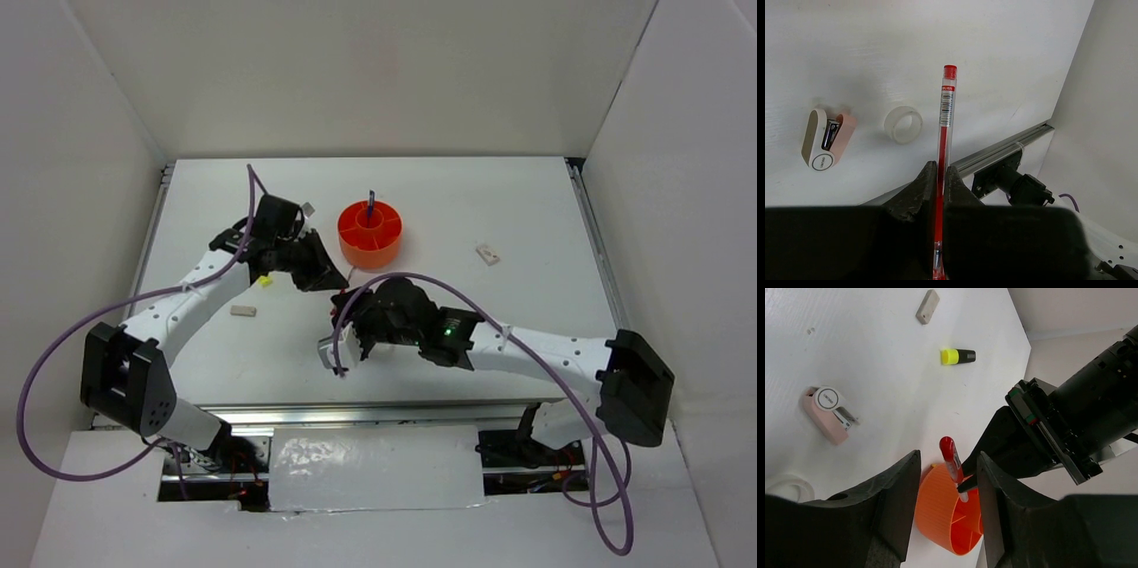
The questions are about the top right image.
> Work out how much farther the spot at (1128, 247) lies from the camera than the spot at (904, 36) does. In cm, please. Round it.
14 cm.
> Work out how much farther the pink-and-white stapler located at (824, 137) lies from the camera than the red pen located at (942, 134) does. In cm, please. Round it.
10 cm.
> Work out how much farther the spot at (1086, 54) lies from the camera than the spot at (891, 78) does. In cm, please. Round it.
36 cm.
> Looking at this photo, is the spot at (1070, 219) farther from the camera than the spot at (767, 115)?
No.
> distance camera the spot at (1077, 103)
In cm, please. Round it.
69 cm.
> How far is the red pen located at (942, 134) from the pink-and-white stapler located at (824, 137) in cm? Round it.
16 cm.
